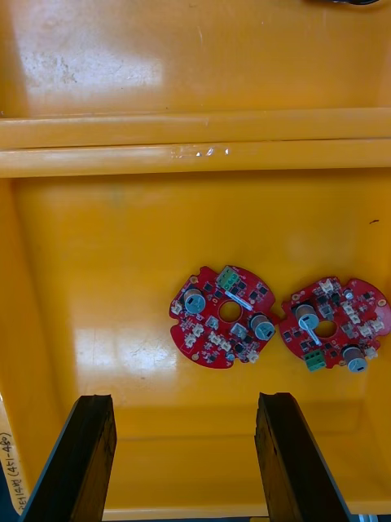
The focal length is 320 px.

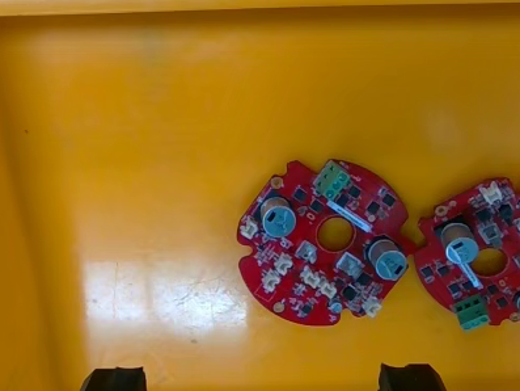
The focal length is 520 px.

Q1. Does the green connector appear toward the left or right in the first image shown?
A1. right

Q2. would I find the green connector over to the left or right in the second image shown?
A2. right

